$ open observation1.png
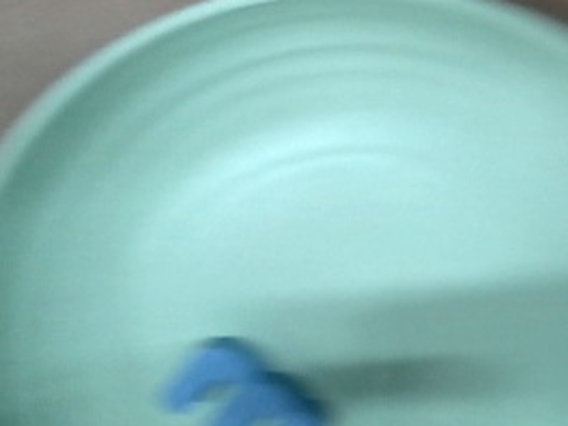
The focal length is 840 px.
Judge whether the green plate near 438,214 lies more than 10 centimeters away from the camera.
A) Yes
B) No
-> A
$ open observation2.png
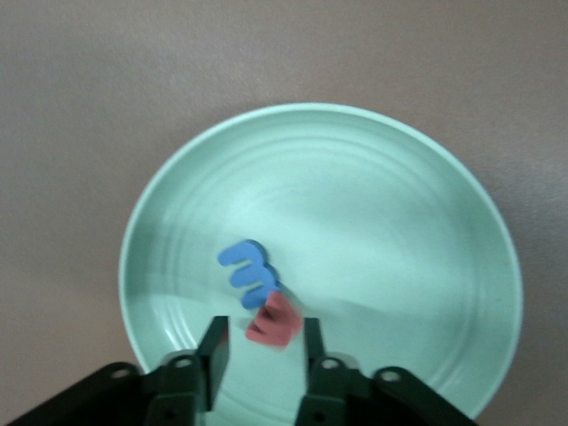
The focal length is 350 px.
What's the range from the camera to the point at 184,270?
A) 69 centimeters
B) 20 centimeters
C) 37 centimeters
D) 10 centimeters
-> B
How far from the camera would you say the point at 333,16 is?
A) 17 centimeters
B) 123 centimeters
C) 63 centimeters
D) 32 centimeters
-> A
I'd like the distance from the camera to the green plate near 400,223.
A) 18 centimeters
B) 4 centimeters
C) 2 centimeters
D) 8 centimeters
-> A
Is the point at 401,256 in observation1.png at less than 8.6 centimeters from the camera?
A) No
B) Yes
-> A
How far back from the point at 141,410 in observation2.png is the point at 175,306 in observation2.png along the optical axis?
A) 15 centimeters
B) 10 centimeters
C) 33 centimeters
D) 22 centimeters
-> B
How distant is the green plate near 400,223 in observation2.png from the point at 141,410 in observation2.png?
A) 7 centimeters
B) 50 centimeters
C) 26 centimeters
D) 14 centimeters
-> D
